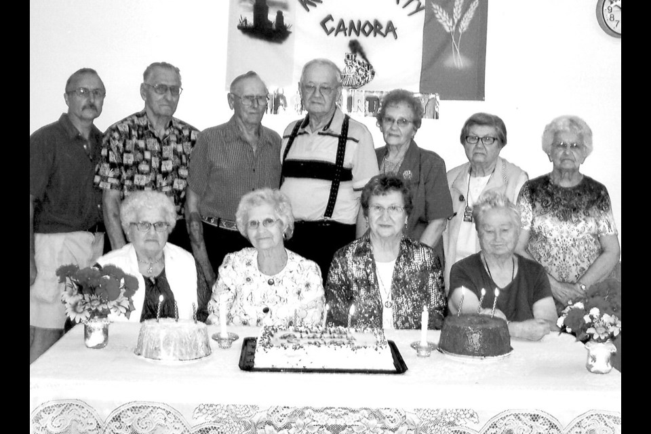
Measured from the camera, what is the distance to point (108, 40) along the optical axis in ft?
14.0

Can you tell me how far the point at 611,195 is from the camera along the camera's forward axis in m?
4.42

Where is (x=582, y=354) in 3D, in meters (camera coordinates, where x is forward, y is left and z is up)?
(2.29, -0.88, -0.47)

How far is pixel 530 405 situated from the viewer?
190 centimetres

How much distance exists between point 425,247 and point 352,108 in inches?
61.3

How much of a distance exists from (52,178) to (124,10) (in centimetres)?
123

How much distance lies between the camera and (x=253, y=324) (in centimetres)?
282

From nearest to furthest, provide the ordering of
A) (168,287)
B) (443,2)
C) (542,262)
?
(168,287) < (542,262) < (443,2)

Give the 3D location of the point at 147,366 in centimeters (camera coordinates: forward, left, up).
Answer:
(205, 55, -46)

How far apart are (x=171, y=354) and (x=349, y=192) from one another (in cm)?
174

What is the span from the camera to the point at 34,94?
4305 millimetres

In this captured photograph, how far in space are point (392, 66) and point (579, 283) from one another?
69.5 inches

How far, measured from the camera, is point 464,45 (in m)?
4.26

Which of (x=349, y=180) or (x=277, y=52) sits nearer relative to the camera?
(x=349, y=180)

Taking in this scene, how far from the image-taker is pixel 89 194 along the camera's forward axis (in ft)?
12.6

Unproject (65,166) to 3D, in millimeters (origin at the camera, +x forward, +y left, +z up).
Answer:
(3807, 1484, 288)

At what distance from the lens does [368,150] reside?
3.62m

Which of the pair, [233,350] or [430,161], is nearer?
[233,350]

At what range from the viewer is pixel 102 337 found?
2250 millimetres

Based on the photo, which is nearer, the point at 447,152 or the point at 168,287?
the point at 168,287

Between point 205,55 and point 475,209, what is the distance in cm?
216

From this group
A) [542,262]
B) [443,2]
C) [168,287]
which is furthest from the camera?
[443,2]

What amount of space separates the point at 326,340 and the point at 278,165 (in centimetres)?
177
